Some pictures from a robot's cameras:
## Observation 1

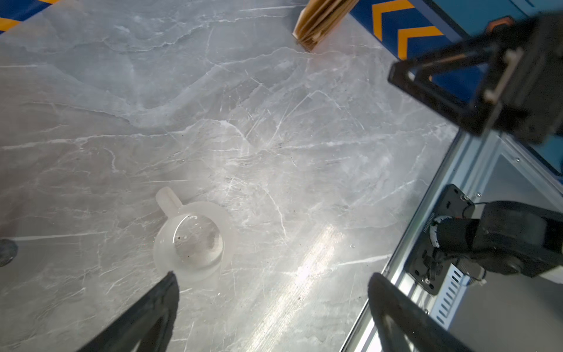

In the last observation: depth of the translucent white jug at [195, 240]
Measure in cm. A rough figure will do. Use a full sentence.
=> The distance from the camera to the translucent white jug at [195, 240] is 30 cm.
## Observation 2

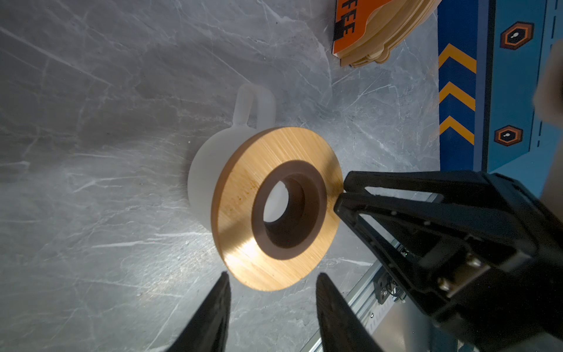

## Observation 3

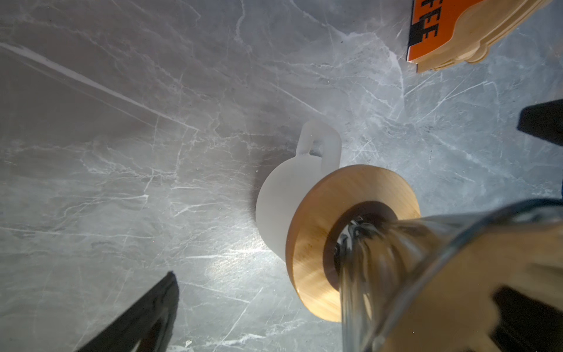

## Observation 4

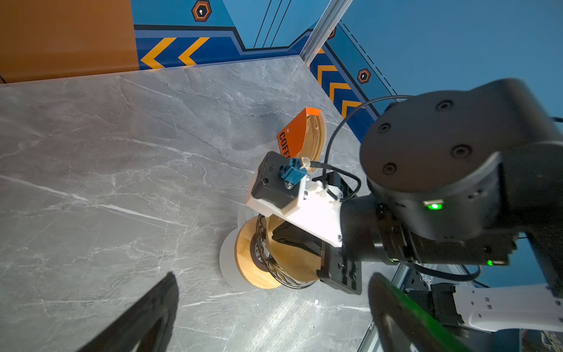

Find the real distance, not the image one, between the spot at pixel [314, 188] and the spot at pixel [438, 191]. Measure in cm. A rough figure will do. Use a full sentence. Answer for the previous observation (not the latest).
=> The spot at pixel [314, 188] and the spot at pixel [438, 191] are 28 cm apart.
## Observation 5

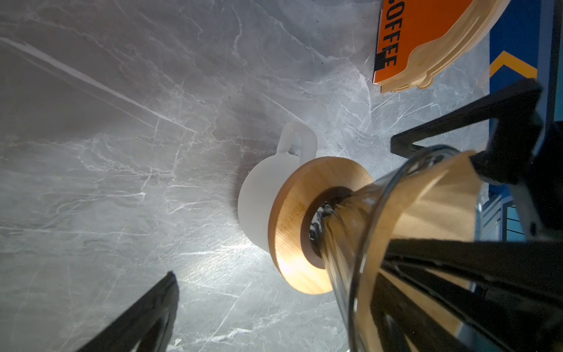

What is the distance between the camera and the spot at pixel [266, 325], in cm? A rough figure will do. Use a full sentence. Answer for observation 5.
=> The spot at pixel [266, 325] is at a depth of 26 cm.
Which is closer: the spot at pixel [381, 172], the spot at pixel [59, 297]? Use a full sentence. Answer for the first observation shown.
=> In the comparison between the spot at pixel [381, 172] and the spot at pixel [59, 297], the closer to the camera is the spot at pixel [59, 297].
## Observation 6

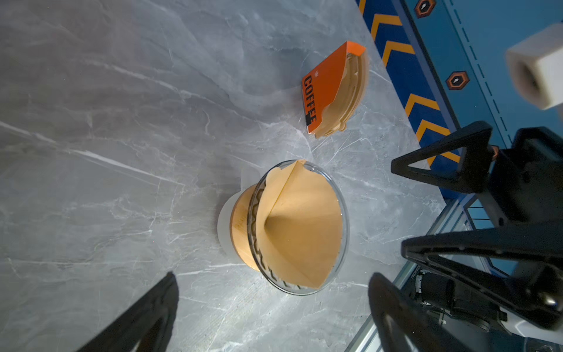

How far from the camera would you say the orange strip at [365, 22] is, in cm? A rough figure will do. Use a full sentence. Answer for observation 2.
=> The depth at the orange strip at [365, 22] is 23 cm.
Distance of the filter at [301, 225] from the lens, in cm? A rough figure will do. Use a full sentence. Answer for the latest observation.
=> Along the camera's viewing axis, the filter at [301, 225] is 22 cm out.
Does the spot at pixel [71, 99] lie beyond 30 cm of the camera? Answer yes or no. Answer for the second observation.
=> no
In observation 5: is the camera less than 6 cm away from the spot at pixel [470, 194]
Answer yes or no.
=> no
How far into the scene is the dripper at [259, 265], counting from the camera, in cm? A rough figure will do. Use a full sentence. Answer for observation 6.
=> Relative to the camera, the dripper at [259, 265] sits at a depth of 15 cm.
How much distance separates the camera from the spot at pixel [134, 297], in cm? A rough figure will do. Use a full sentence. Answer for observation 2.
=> The spot at pixel [134, 297] sits 17 cm from the camera.
